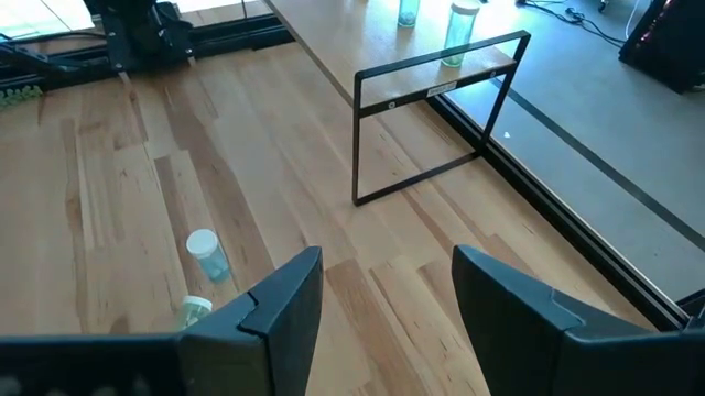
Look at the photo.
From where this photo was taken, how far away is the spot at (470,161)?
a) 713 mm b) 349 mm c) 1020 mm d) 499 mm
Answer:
d
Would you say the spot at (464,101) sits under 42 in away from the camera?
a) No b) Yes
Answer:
b
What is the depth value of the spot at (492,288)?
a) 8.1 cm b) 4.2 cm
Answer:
a
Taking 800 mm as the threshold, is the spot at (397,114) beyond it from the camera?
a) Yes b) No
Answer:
b
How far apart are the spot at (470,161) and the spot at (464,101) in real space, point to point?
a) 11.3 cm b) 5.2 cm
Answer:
a
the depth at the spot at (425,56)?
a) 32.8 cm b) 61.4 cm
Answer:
a
